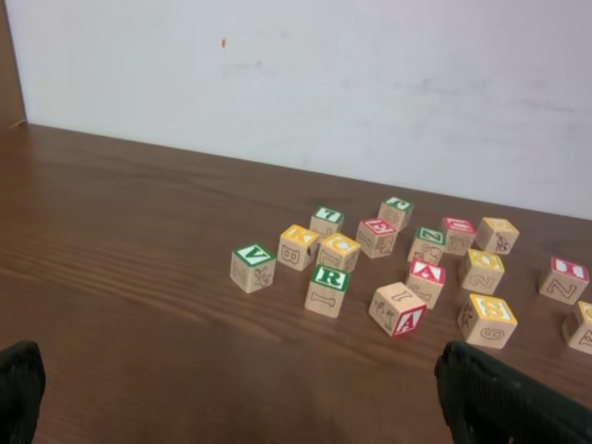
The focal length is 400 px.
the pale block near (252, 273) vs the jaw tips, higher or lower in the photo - Higher
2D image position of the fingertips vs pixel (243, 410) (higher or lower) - Higher
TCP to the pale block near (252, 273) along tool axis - 22.8 cm
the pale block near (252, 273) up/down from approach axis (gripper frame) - Down: 12.4 cm
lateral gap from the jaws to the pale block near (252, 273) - Right: 1.3 cm
